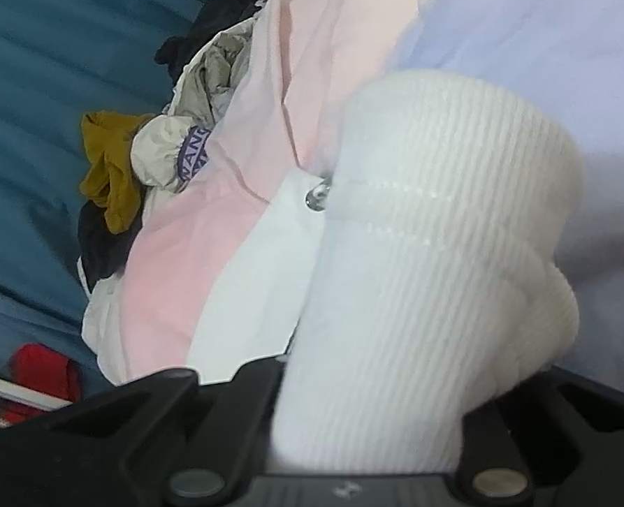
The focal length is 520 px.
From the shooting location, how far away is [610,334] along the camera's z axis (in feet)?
0.442

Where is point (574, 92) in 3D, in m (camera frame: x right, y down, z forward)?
(0.092, -0.056, 0.161)

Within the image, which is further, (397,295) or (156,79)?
(156,79)

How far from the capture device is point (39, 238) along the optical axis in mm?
1339

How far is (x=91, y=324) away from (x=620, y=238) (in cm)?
126.9

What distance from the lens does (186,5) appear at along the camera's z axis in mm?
1349

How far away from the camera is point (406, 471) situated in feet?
0.201

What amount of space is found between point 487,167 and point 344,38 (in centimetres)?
26.3

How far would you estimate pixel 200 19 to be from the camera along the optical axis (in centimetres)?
124.6

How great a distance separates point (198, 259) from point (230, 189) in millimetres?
56

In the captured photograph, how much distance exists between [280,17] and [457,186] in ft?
1.240

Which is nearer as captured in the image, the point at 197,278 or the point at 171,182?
the point at 197,278

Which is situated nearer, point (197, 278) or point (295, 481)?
point (295, 481)

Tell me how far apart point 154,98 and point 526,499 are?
4.862 ft

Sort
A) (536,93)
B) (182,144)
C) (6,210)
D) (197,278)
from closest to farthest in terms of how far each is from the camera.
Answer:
1. (536,93)
2. (197,278)
3. (182,144)
4. (6,210)

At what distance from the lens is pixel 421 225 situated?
2.49 inches

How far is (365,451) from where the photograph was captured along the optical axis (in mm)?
62

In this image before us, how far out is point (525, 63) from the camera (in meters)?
0.183

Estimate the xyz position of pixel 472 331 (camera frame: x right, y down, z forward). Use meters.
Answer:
(0.020, 0.010, 0.063)

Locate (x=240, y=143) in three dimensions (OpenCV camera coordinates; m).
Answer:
(-0.055, -0.083, 0.388)

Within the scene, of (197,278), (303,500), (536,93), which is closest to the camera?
(303,500)

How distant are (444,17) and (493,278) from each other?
0.687 ft

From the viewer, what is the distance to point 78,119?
1.318m
